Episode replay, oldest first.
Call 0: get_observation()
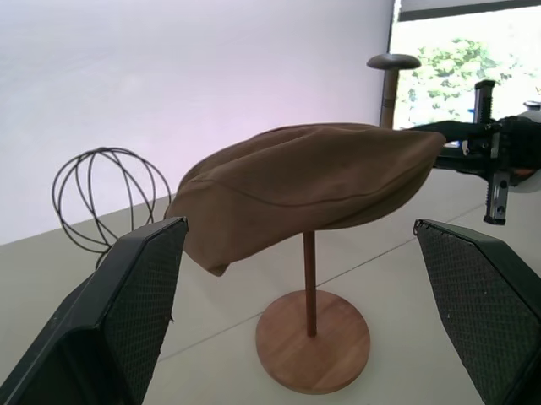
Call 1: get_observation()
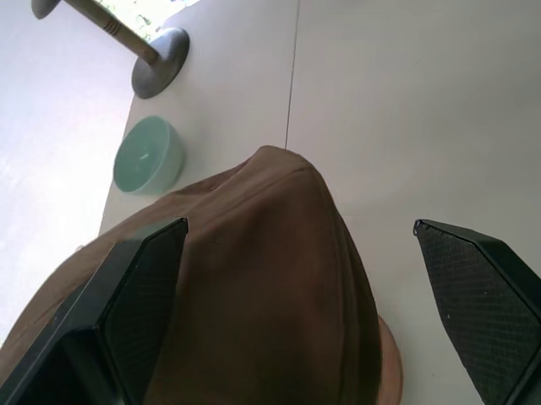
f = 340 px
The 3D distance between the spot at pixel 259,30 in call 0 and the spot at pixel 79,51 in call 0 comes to 36.9 cm.
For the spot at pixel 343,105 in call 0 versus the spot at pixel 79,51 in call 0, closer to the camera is the spot at pixel 79,51 in call 0.
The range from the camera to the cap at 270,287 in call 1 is 10.3 cm.
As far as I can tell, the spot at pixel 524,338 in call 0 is 6.2 cm from the camera.
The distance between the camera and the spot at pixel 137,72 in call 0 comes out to 66.6 cm.
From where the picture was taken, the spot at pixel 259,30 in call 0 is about 73.6 cm away.
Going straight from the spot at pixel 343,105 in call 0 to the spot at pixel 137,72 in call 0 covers 55.0 cm.
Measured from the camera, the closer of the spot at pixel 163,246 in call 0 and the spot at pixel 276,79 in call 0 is the spot at pixel 163,246 in call 0.
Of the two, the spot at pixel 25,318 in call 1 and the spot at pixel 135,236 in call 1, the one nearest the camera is the spot at pixel 135,236 in call 1.
